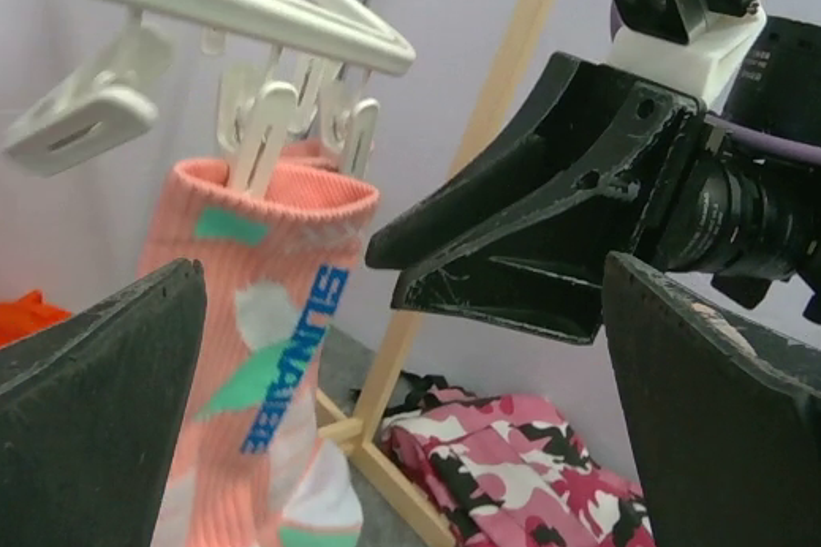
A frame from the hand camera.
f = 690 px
(1) To approach the clip @ x=95, y=113 from its side facing toward the gripper, should you come in from the left or right, in the camera's view?
A) right
B) left
Solution: A
(2) Is 'go left' good advice for getting the gripper to the pink sock @ x=258, y=500, judging by the camera view?
A) yes
B) no
Solution: A
(3) Towing the clip @ x=95, y=113 and the pink sock @ x=258, y=500 away from the lens together, is the pink sock @ x=258, y=500 the trailing one?
A) no
B) yes
Solution: A
